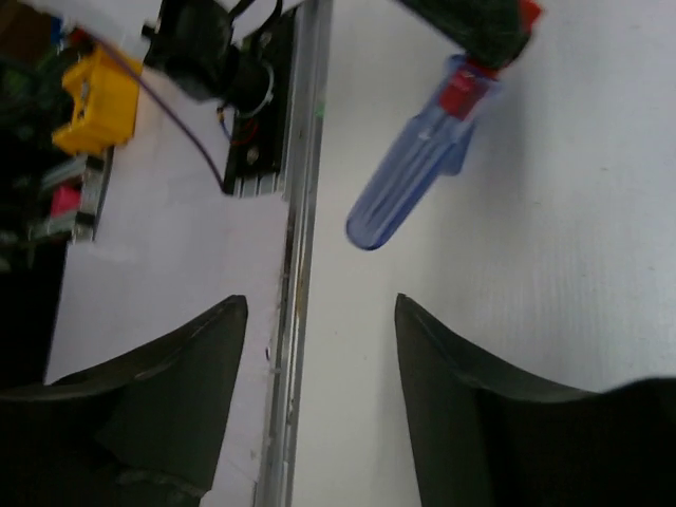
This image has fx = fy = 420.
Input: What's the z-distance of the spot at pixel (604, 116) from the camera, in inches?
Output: 10.4in
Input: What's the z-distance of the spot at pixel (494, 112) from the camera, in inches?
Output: 12.2in
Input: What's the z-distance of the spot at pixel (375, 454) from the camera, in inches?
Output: 12.7in
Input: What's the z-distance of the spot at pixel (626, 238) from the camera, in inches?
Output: 9.6in
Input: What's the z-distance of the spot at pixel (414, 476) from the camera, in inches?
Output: 11.8in
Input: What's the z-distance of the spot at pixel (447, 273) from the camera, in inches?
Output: 12.3in
